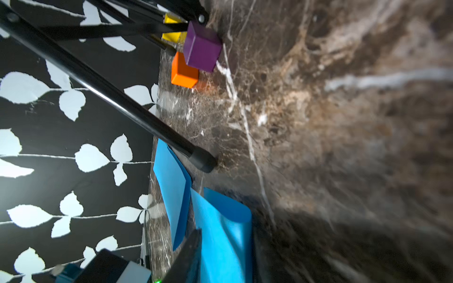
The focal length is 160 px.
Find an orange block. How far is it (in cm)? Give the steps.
Position in the image: (184, 74)
Opposite edges: (172, 67), (198, 73)
Size in pixels = √((198 − 172)² + (73 − 67)²) = 27 px
Real size ≈ 3.4 cm
Depth = focal length × real size ÷ size in pixels = 160 × 3.4 ÷ 27 = 20.1 cm
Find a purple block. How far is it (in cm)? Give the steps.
Position in the image: (202, 50)
Opposite edges: (185, 41), (220, 52)
Size in pixels = √((220 − 185)² + (52 − 41)²) = 37 px
Real size ≈ 3.6 cm
Depth = focal length × real size ÷ size in pixels = 160 × 3.6 ÷ 37 = 15.6 cm
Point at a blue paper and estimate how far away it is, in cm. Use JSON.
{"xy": [220, 251], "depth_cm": 9.6}
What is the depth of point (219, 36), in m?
0.163
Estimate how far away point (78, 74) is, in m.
0.113
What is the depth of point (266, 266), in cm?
6.5
